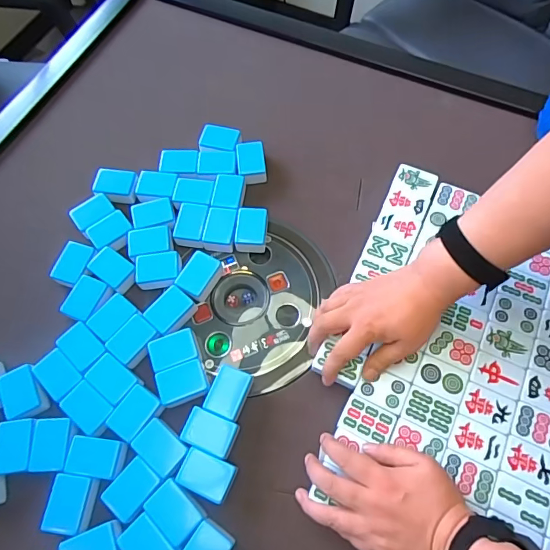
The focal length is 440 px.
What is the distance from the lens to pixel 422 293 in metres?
0.423

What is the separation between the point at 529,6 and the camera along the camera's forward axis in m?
1.038

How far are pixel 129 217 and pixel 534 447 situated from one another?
0.525 meters

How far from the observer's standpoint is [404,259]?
0.523 m

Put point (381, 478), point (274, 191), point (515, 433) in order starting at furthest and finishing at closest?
1. point (274, 191)
2. point (515, 433)
3. point (381, 478)

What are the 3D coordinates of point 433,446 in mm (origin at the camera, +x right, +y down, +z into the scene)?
(160, 173, 440)

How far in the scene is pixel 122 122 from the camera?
835 millimetres

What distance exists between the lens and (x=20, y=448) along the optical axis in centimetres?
45.3

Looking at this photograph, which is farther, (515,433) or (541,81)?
(541,81)

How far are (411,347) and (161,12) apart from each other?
27.14 inches

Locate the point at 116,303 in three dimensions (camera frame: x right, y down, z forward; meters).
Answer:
(-0.188, 0.033, 0.516)

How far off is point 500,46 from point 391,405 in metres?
1.017

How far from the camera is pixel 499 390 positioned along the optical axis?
459 mm

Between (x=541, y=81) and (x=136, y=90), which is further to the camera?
(x=541, y=81)

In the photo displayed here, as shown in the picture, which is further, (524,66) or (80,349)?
(524,66)

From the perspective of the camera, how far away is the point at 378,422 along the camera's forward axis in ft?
1.480

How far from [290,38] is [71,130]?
426 millimetres

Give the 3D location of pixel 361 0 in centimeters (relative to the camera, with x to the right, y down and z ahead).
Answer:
(29.9, -94.8, 150.6)

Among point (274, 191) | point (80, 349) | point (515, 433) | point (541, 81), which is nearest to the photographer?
point (515, 433)

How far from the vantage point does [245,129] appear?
89.3 cm

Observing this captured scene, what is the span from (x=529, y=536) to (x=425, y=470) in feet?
0.383

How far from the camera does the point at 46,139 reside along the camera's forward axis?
0.785 meters

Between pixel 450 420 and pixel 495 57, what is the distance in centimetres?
97.2
